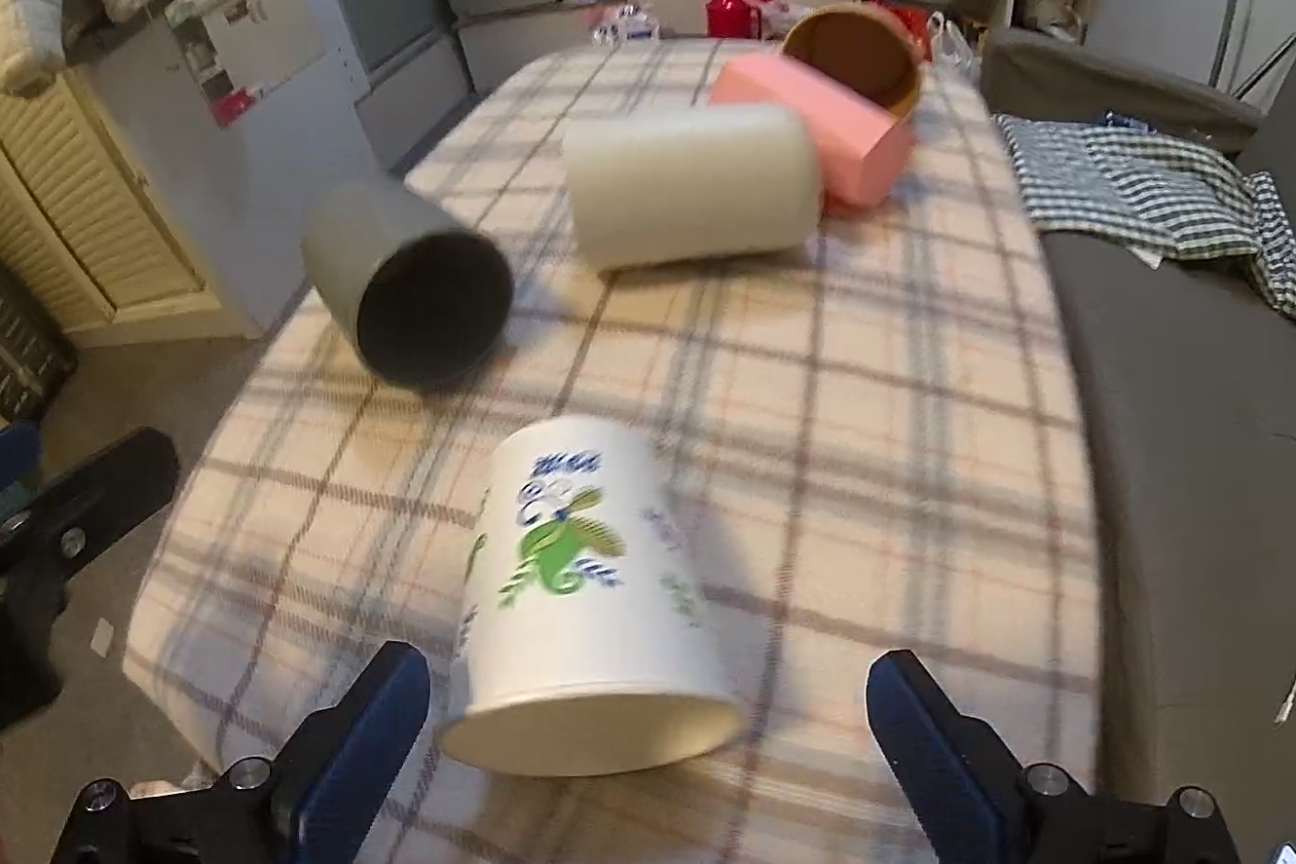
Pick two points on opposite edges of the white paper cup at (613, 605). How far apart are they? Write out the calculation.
True size ≈ 5.8 cm
Edge pixels: (466, 582), (710, 620)
Size in pixels = √((710 - 466)² + (620 - 582)²) = 247 px
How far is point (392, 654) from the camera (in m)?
0.100
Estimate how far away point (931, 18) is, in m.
1.182
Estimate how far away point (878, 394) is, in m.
0.216
